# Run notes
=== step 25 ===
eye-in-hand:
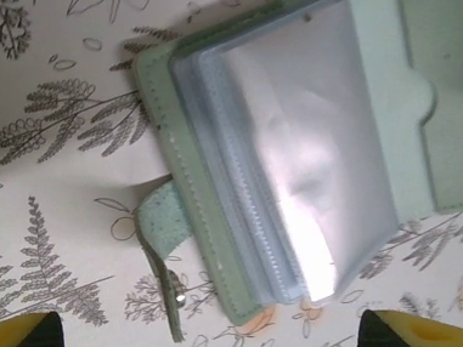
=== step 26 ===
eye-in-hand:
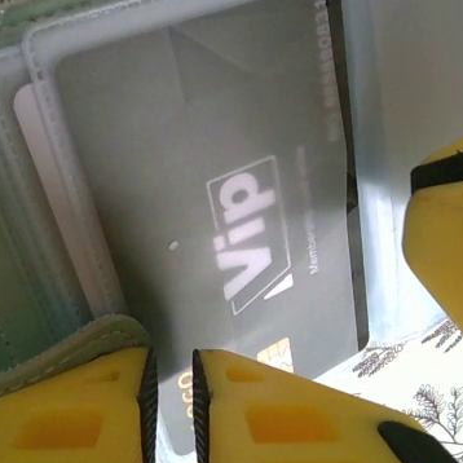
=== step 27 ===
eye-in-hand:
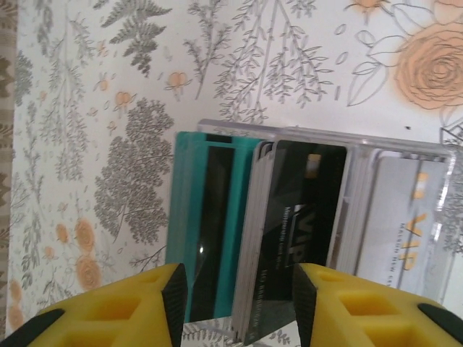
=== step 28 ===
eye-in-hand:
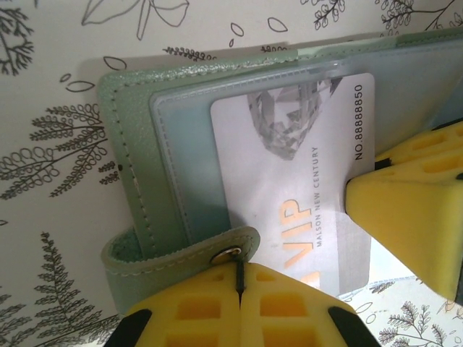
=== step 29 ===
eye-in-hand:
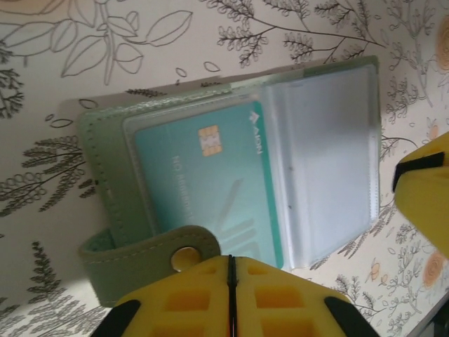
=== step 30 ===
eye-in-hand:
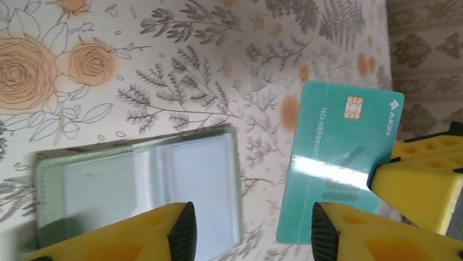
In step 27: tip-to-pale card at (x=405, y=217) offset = 7.0 centimeters to the right / 0.4 centimeters up / 2.8 centimeters forward.
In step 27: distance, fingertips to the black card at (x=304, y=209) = 4.3 centimeters.
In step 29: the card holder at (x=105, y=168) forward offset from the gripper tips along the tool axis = 1.3 centimeters.
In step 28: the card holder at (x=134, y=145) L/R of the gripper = Left.
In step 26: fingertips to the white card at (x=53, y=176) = 1.9 centimeters to the left / 3.9 centimeters up / 0.2 centimeters forward.
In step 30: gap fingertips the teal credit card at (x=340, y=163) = 8.8 centimeters.
